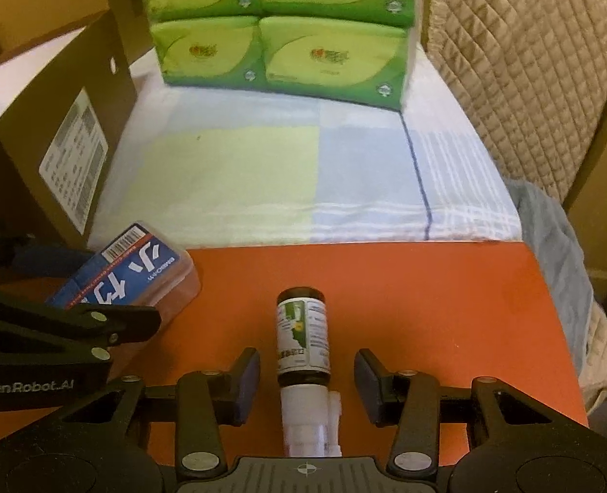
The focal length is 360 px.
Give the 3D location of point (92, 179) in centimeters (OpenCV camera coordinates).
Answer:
(-16.1, -5.3, 24.1)

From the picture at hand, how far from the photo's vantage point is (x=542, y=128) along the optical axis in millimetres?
536

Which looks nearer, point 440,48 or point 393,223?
point 393,223

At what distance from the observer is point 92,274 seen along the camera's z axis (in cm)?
17.3

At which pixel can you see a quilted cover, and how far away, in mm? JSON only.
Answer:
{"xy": [524, 81], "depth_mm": 479}

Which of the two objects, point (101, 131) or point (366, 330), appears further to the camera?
point (101, 131)

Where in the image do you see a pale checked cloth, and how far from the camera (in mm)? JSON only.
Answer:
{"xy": [307, 177], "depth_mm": 255}

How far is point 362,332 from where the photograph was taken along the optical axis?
0.595 ft

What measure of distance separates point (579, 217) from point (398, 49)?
69.1cm

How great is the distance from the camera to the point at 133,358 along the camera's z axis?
0.567 feet

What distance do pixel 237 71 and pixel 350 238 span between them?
0.221 m

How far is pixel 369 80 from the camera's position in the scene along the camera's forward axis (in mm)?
293

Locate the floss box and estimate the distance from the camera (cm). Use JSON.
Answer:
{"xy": [132, 279], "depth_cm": 17.1}

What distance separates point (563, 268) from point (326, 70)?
46.5cm

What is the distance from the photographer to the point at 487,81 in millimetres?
479

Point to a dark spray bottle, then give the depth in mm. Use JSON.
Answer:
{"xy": [303, 347], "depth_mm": 133}

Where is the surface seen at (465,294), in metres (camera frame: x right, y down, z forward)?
(0.093, 0.027, 0.193)

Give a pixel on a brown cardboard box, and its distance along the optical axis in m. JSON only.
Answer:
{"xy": [40, 139], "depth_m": 0.170}

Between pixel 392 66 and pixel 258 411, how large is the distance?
0.277 m

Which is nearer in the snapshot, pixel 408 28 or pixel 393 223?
pixel 393 223

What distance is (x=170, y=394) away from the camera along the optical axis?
8.4 centimetres

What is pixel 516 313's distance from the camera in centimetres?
18.2
